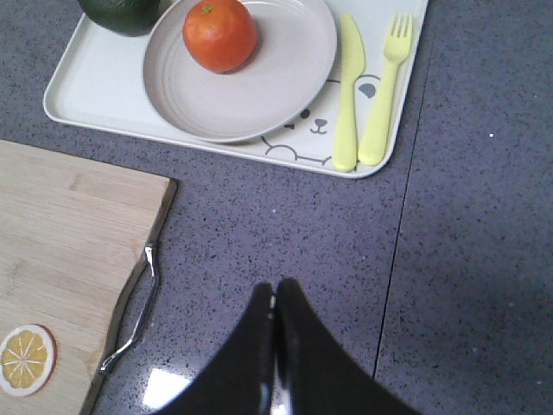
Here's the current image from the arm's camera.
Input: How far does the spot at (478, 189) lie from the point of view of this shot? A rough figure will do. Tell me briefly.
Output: Roughly 36 centimetres from the viewpoint.
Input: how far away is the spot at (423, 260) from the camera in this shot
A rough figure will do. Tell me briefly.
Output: Close to 35 centimetres.
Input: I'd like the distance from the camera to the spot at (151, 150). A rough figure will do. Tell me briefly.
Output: 43 centimetres, roughly.
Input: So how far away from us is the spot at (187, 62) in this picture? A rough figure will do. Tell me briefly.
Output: Maybe 46 centimetres.
